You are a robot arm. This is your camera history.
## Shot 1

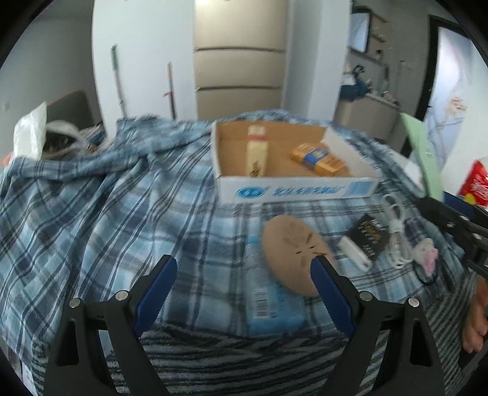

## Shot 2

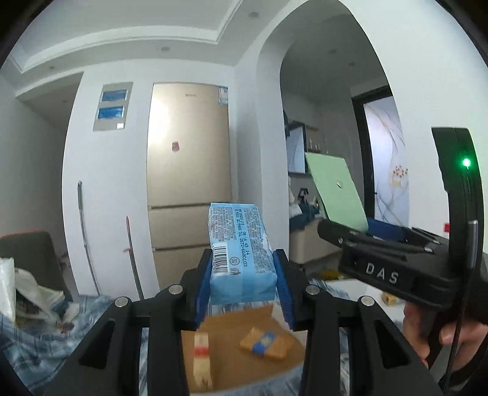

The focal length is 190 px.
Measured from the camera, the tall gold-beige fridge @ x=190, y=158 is 1.061 m away.
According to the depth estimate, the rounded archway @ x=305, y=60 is 1.384 m from the camera.
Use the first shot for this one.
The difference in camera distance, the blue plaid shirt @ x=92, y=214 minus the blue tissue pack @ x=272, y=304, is 0.068 m.
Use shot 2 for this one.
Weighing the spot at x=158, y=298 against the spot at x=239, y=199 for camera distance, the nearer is the spot at x=158, y=298.
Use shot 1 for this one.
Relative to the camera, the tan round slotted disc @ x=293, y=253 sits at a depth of 0.137 m.
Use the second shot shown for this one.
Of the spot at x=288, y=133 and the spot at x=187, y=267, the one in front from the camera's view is the spot at x=187, y=267.
